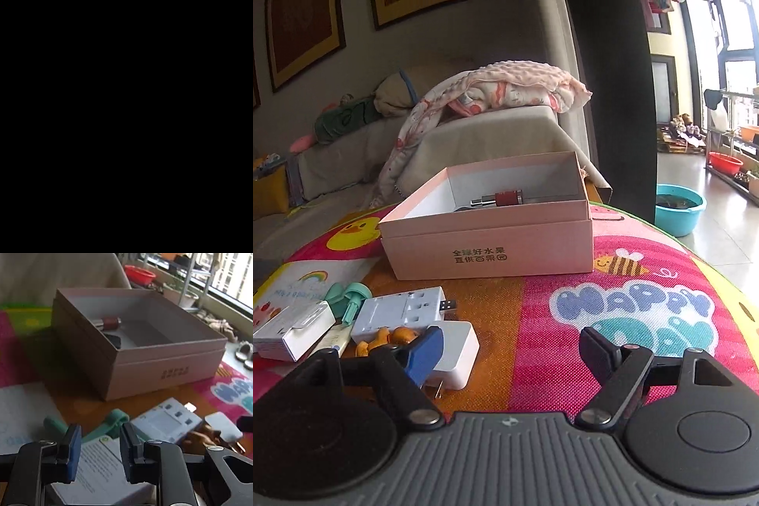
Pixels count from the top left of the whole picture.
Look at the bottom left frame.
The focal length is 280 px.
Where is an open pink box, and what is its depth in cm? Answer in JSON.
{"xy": [169, 370], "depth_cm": 34.0}
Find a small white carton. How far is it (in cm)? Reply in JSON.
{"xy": [98, 470], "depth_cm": 19.7}
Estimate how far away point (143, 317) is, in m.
0.526
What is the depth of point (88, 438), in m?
0.239
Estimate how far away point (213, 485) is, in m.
0.075
